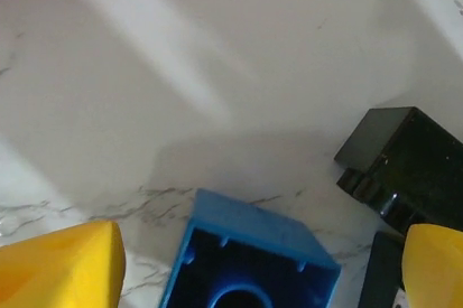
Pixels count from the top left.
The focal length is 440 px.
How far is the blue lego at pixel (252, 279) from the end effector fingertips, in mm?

8 mm.

